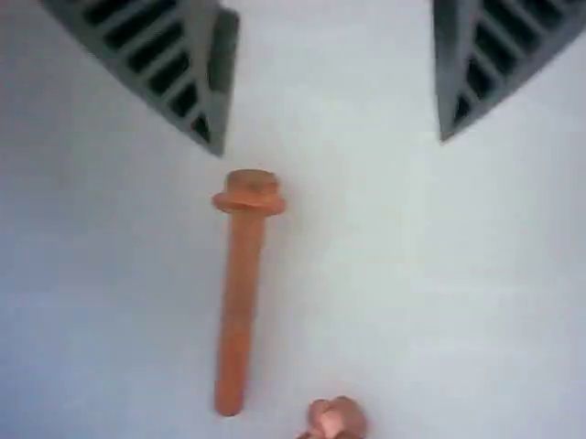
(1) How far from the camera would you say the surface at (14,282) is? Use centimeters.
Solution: 24.1 centimeters.
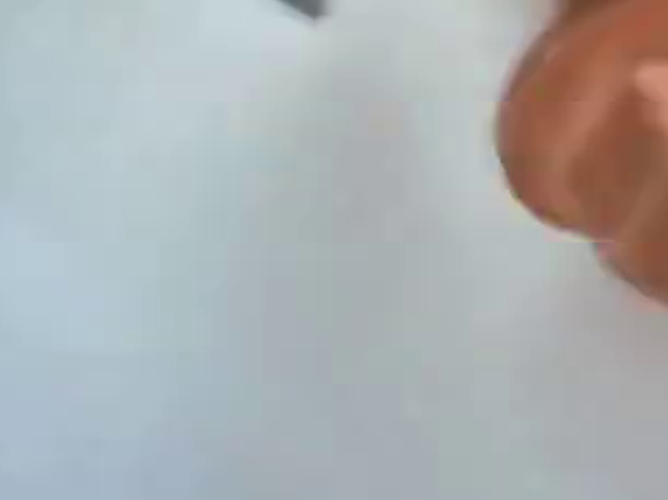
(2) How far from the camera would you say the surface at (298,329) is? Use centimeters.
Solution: 15.2 centimeters.
